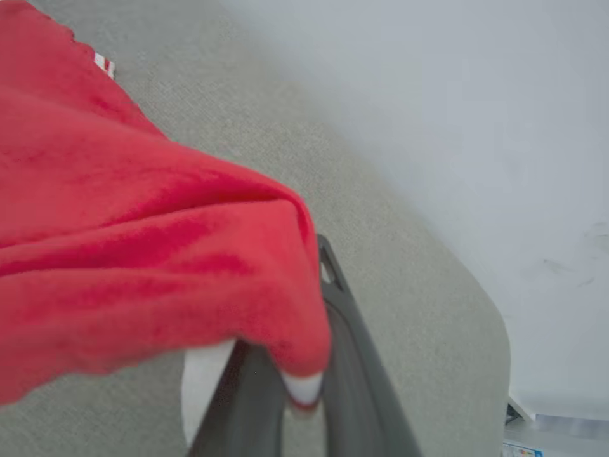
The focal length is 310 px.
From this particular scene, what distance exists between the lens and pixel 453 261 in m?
0.430

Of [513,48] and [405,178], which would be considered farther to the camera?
[405,178]

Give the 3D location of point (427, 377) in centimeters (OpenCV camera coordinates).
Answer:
(12.2, 14.9, 30.9)

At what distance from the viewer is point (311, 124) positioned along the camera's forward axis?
352 mm

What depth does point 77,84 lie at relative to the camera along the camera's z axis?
197 mm

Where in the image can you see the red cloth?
(116, 253)

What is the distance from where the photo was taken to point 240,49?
0.332 metres

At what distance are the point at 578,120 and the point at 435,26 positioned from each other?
222 millimetres

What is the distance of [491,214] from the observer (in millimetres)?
534

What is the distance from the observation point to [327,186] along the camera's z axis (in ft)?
1.059

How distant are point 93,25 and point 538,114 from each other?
51.5 centimetres

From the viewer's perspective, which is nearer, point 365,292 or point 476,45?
point 365,292

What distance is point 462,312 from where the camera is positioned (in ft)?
1.257

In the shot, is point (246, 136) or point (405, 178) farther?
point (405, 178)

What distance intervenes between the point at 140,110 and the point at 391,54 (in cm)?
37.1

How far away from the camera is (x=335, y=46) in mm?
478

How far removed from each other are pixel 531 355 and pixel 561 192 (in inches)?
17.82

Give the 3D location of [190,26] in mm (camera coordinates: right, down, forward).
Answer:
(-114, -202, 302)
